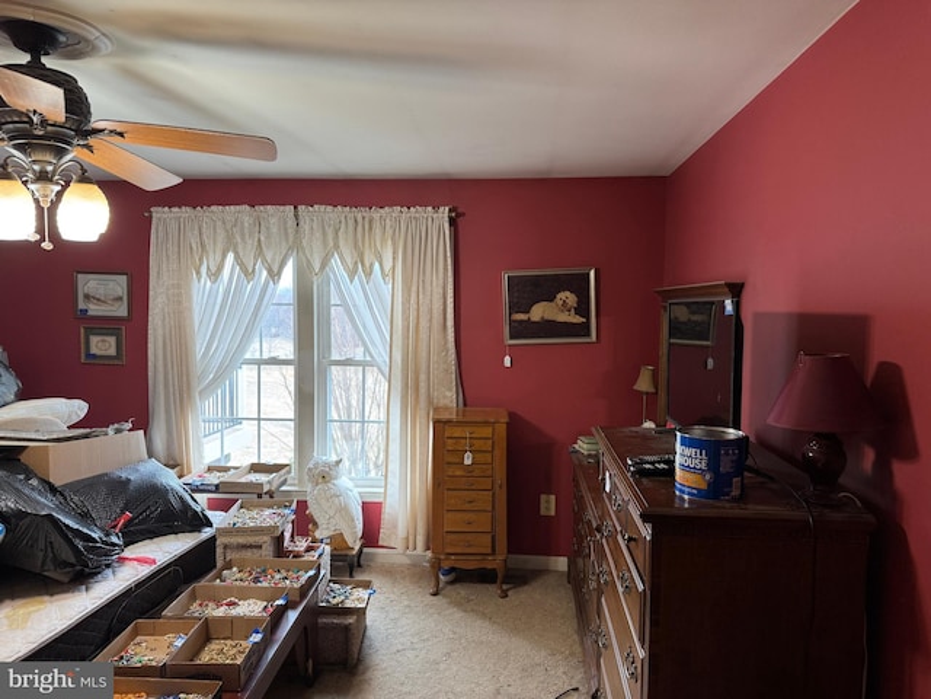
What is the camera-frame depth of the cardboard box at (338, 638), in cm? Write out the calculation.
Edges: (341, 614), (341, 666)
Real size parallel to the image plane: about 24.2 cm
Size in pixels = 666 - 614 = 52 px
Focal length: about 570 px
Distance from the camera = focal length * real size / size in pixels = 570 * 24.2 / 52 = 265.3 cm
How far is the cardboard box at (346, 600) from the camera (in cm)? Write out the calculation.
Edges: (321, 599), (370, 599)
Real size parallel to the image plane: about 23.4 cm
Size in pixels = 370 - 321 = 49 px
Distance from the camera = focal length * real size / size in pixels = 570 * 23.4 / 49 = 272.2 cm
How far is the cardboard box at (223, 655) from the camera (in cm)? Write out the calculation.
Edges: (170, 657), (261, 656)
Real size parallel to the image plane: about 32.2 cm
Size in pixels = sqrt((261 - 170)^2 + (657 - 656)^2) = 91 px
Distance from the camera = focal length * real size / size in pixels = 570 * 32.2 / 91 = 201.7 cm
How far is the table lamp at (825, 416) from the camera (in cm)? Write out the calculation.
Edges: (800, 352), (826, 499)
Real size parallel to the image plane: about 34.7 cm
Size in pixels = sqrt((826 - 800)^2 + (499 - 352)^2) = 149 px
Distance from the camera = focal length * real size / size in pixels = 570 * 34.7 / 149 = 132.7 cm
